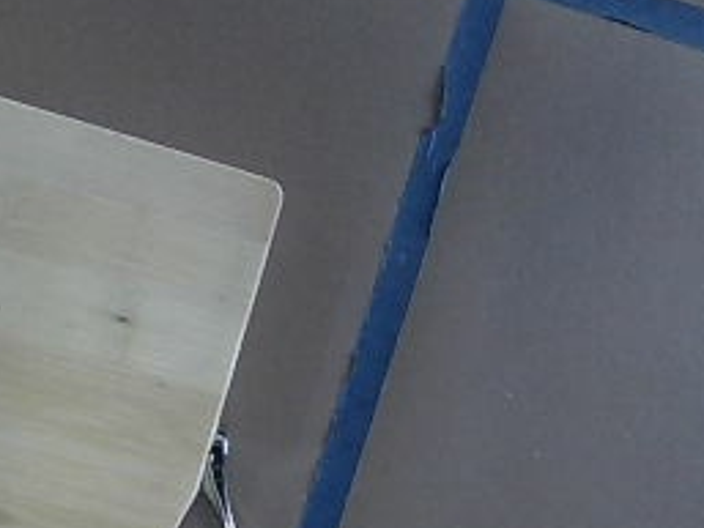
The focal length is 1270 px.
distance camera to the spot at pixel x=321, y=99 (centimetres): 33
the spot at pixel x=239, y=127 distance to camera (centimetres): 33
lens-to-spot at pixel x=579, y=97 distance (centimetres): 35
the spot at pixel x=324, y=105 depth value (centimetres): 33
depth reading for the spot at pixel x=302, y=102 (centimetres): 33
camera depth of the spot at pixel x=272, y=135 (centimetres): 33
